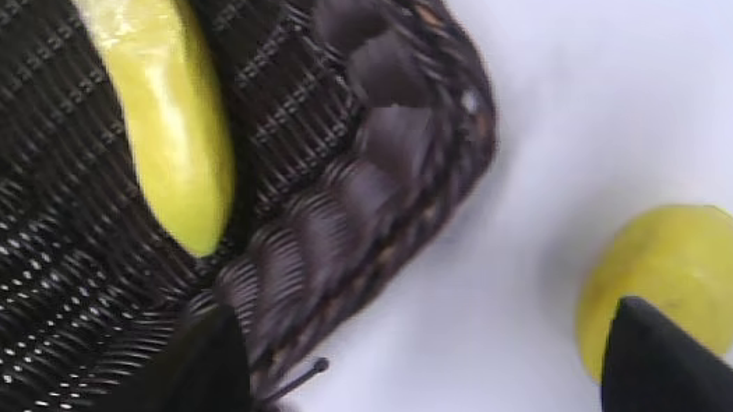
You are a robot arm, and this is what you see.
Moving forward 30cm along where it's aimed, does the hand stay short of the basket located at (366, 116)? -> nope
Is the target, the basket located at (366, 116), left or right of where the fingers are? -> Left, no doubt.
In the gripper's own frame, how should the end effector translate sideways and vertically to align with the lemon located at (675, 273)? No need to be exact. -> The gripper should go 9cm to the right and 5cm down.
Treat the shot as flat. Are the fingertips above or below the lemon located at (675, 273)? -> In the shot, the fingertips are below the lemon located at (675, 273).
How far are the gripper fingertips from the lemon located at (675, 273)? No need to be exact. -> Around 15cm, I'd say.
